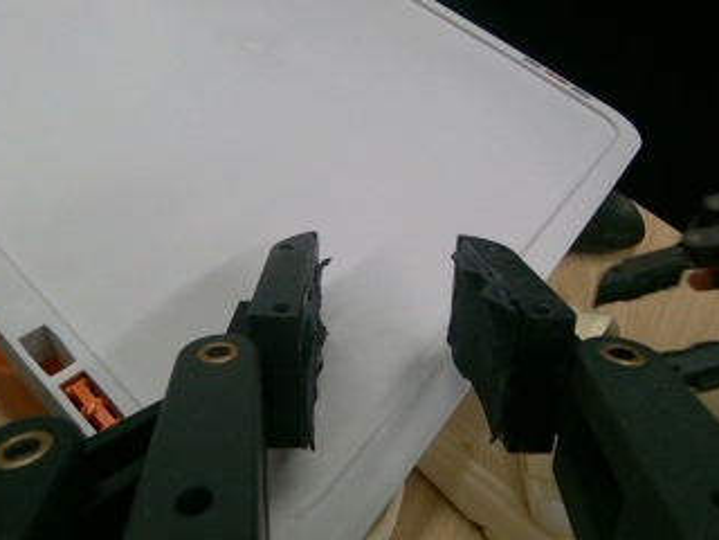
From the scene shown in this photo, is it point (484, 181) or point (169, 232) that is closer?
point (169, 232)

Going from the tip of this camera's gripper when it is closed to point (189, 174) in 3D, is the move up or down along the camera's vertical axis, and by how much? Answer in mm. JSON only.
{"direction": "up", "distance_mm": 27}

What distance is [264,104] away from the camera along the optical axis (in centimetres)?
15.4

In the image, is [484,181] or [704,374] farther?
[704,374]

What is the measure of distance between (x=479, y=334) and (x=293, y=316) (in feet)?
0.115

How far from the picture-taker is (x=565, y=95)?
22.9 centimetres

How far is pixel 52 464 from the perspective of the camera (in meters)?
0.049

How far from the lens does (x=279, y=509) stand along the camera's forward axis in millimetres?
82

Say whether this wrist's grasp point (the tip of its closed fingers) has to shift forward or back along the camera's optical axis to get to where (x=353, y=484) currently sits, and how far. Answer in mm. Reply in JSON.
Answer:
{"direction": "back", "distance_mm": 23}

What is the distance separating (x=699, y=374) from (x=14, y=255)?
231mm

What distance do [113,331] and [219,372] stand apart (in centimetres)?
4.2

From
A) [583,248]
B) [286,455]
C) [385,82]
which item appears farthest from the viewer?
[583,248]

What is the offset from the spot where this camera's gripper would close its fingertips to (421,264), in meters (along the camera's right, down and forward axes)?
(0.011, -0.004, 0.017)

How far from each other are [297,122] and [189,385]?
112 mm

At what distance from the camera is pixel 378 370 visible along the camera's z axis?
0.345 feet

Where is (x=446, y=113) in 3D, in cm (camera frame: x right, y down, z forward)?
(3.2, -5.9, 18.5)

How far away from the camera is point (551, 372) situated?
0.242 feet

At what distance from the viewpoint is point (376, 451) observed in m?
0.094

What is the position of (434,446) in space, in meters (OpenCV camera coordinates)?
(0.044, 0.103, 0.286)

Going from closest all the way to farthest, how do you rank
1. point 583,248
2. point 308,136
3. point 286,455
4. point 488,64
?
point 286,455, point 308,136, point 488,64, point 583,248

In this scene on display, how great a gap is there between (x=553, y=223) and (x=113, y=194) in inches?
5.07

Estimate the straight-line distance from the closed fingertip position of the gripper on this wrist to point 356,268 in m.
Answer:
0.011

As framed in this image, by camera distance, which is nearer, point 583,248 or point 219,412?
point 219,412

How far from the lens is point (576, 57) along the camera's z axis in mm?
853

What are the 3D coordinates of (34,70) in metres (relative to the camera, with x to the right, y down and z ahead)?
(-0.091, -0.056, 0.131)

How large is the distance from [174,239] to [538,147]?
0.466ft

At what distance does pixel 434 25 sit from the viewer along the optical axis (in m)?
0.237
